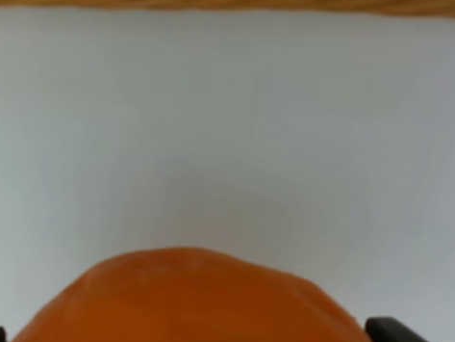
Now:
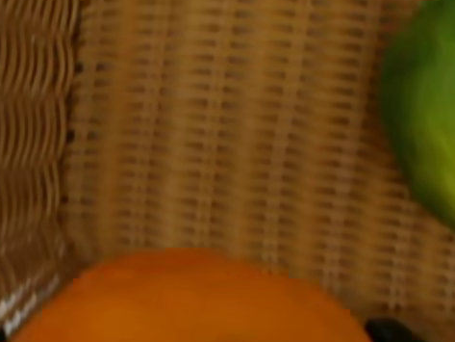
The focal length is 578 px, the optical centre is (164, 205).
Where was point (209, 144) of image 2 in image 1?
out of view
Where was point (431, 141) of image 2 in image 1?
out of view
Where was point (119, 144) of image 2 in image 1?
out of view
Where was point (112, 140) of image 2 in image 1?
out of view
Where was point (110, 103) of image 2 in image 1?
out of view
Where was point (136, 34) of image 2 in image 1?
out of view
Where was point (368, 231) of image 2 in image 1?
out of view
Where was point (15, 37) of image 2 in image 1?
out of view
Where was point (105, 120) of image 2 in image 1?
out of view
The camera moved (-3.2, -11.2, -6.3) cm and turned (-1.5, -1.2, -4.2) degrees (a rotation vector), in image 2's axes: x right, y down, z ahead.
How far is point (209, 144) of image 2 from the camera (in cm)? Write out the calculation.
Same point in image 1: out of view, so can't triangulate
Depth by eye ≈ 21.6 cm
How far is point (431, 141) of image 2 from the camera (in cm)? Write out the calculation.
Same point in image 1: out of view, so can't triangulate
Depth by eye ≈ 17.1 cm
